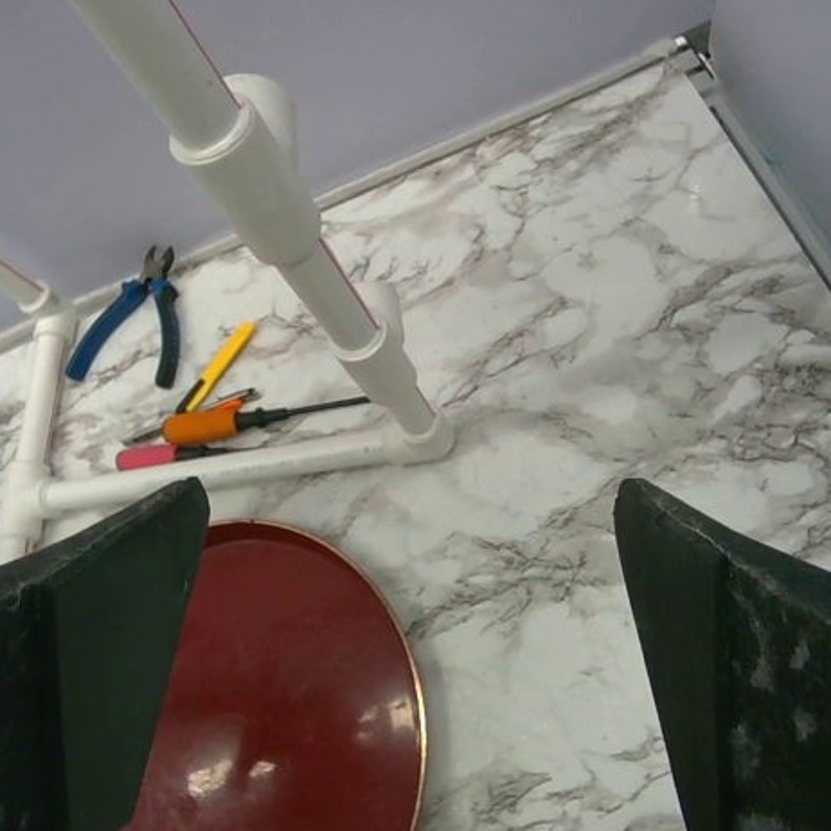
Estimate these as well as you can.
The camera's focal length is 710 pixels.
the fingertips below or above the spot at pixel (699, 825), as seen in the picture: Above.
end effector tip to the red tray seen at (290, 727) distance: 398 millimeters.
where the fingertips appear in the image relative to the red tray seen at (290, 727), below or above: Above.
